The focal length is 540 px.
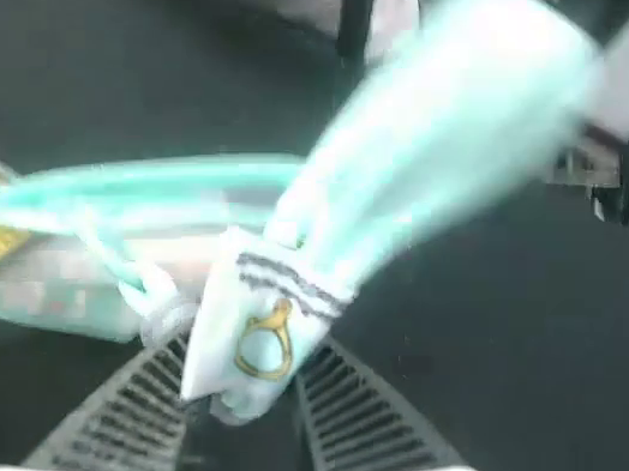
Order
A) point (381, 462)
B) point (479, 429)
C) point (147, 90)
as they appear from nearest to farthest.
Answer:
point (381, 462) < point (479, 429) < point (147, 90)

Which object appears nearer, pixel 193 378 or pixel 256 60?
pixel 193 378

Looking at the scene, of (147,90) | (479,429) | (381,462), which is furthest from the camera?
(147,90)

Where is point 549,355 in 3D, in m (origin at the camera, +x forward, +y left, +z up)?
(0.420, -0.176, -0.090)

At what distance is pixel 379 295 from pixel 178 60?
0.936ft

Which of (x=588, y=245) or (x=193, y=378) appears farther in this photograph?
(x=588, y=245)

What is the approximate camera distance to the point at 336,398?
0.335 feet

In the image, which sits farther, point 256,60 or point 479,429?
point 256,60

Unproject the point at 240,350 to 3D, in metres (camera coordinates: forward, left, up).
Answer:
(0.111, 0.015, -0.024)

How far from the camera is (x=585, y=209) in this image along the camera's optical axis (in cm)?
50.9

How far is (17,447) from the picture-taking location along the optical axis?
1.019 feet

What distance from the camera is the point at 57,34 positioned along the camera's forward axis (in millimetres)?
486

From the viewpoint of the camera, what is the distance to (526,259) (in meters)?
0.464

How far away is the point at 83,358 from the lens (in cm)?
34.4

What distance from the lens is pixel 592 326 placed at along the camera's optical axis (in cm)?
44.2

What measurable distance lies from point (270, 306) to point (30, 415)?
27.9cm

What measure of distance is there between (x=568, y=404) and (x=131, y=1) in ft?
1.707

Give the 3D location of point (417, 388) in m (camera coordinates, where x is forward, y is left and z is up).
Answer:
(0.383, -0.071, -0.107)

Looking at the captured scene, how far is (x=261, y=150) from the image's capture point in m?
0.465

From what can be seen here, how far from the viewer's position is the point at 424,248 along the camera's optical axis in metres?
0.448

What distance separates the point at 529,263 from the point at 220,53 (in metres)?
0.337

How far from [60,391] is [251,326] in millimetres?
274
